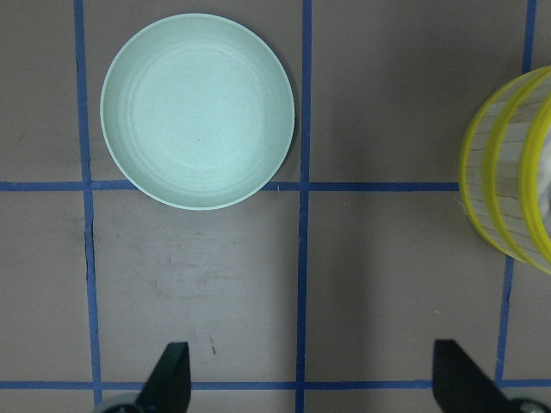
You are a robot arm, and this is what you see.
Is the target, the pale green plate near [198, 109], left or right of where the fingers are?
=> Left
alignment move for the steamer?
=> Right by 7.7 in; up by 2.3 in
The pale green plate: how far above or below the gripper axis, as the wrist camera sees it?
=> Up by 5.3 in
